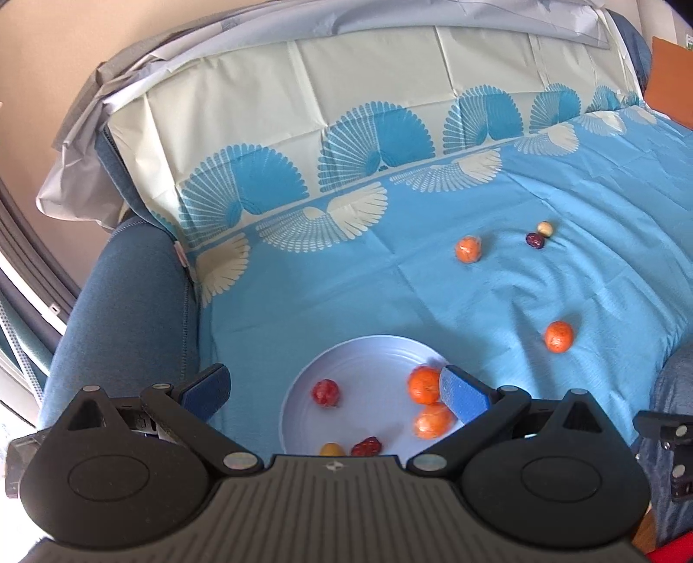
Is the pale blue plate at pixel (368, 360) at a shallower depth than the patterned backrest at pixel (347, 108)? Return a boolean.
True
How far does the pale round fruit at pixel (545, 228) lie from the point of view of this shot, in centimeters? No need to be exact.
42 centimeters
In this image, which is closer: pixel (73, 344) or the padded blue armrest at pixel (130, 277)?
Pixel (73, 344)
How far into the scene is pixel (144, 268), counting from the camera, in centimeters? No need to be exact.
45 centimeters
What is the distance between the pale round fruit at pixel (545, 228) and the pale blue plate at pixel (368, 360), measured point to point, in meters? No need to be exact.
0.34 meters
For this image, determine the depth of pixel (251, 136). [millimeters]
538 millimeters
